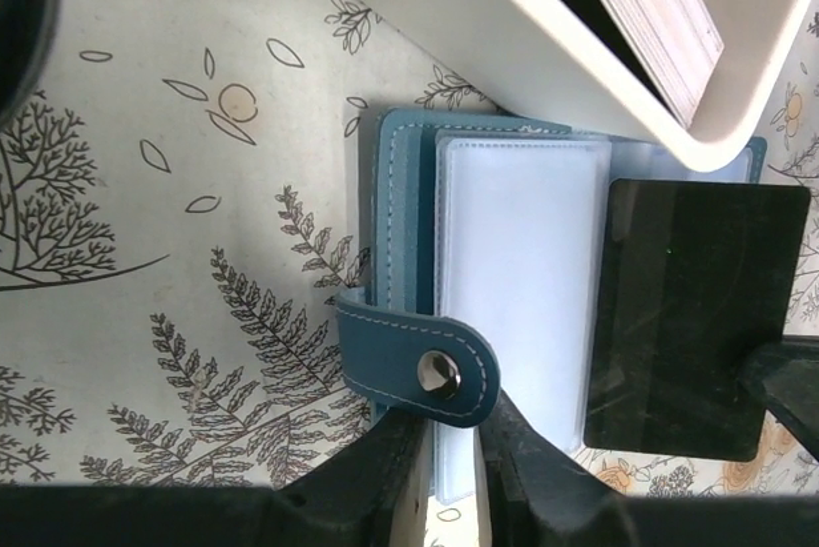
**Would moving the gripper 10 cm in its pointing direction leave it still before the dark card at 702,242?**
Nope

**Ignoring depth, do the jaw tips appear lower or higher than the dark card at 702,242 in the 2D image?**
Lower

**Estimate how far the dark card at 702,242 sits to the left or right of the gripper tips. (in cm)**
6.9 right

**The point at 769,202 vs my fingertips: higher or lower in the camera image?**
Higher

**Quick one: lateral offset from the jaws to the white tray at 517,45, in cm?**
1.1 right

